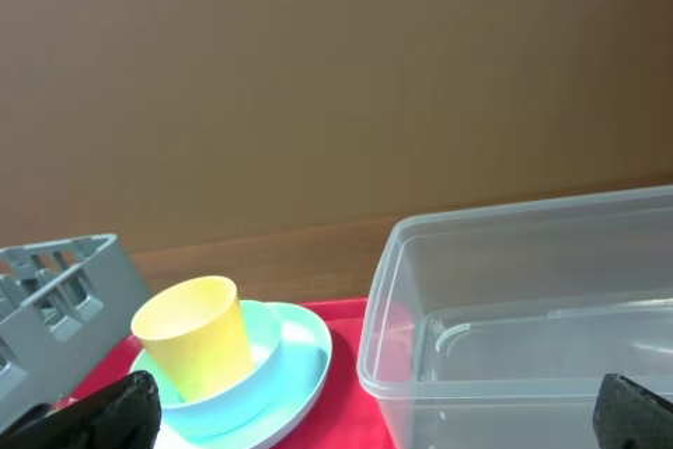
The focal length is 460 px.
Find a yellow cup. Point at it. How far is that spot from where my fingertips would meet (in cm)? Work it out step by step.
Where the fingertips would meet: pixel (376, 394), depth ≈ 9.5 cm
Yellow cup: pixel (199, 333), depth ≈ 30.1 cm
Forward = object depth - fingertip depth = 30.1 - 9.5 = 20.6 cm
Right of the fingertips ≈ -11.8 cm
Down from the fingertips ≈ 3.6 cm
Straight-line distance = √(forward² + right² + down²) = √(20.6² + (-11.8)² + 3.6²) = 24.0 cm
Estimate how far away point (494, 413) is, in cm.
21.0
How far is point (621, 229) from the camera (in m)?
0.339
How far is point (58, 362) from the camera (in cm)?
39.3
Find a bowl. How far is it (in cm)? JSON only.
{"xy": [208, 417], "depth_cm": 30.1}
